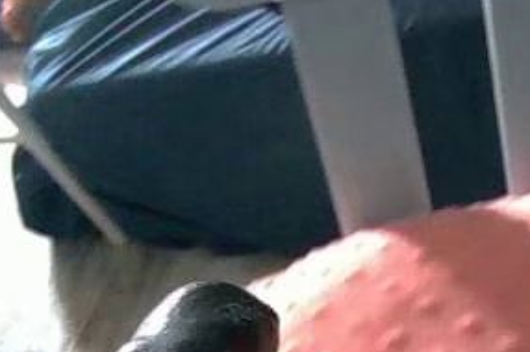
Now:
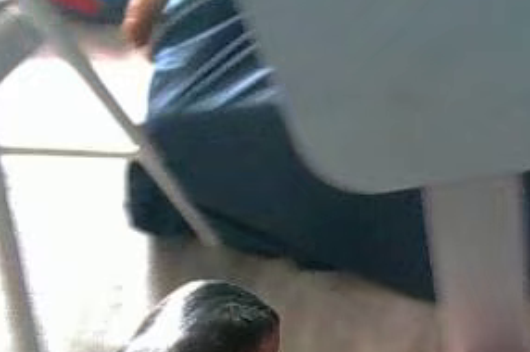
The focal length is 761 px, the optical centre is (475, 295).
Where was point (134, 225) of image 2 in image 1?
[27, 226]
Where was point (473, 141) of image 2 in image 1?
out of view
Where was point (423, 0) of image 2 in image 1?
out of view
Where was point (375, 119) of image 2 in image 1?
out of view
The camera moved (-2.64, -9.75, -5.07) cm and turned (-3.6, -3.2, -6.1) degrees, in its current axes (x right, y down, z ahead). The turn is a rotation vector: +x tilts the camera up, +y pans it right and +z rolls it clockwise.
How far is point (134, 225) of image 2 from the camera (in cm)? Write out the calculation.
Same point in image 1: (27, 226)
Lens distortion: too large to triangulate
Depth by eye ≈ 92.0 cm
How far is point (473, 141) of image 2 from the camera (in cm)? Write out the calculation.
Same point in image 1: out of view, so can't triangulate
Depth by eye ≈ 34.5 cm
